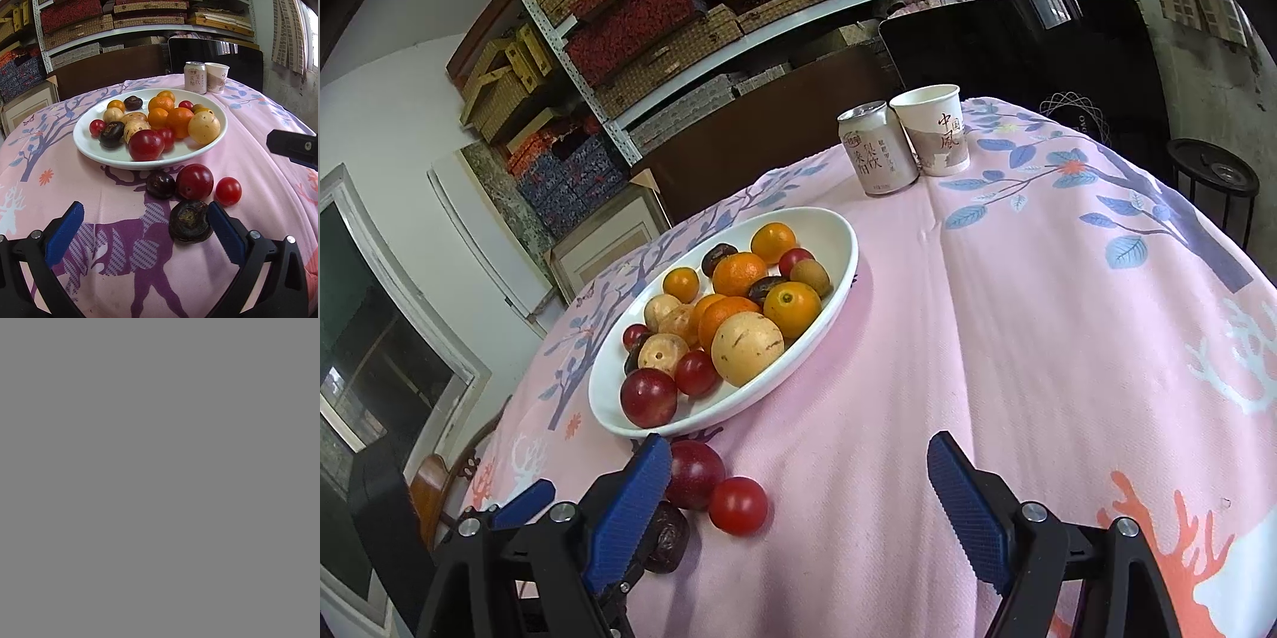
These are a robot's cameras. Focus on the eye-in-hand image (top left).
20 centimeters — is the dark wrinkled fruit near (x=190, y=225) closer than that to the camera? yes
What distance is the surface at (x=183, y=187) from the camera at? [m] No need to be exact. 0.14
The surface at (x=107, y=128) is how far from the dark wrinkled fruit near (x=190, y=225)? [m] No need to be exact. 0.17
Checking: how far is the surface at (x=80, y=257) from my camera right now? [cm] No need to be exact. 11
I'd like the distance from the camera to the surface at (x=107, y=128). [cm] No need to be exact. 21
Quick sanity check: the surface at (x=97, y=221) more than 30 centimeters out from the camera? no
